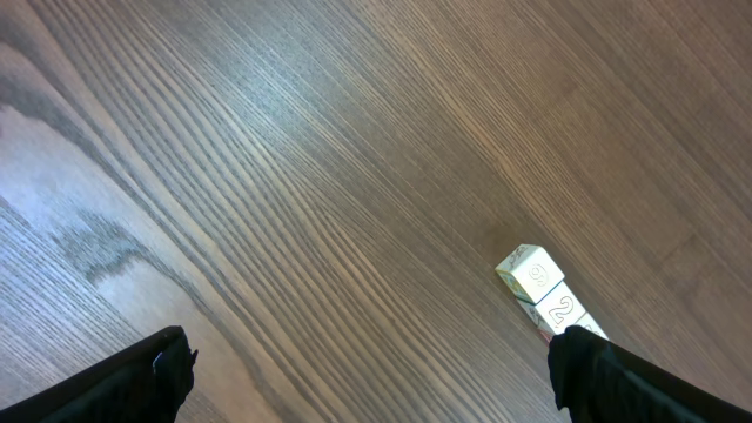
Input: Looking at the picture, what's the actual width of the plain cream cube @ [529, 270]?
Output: 1.4 inches
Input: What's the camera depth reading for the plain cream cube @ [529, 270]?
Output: 10.6 inches
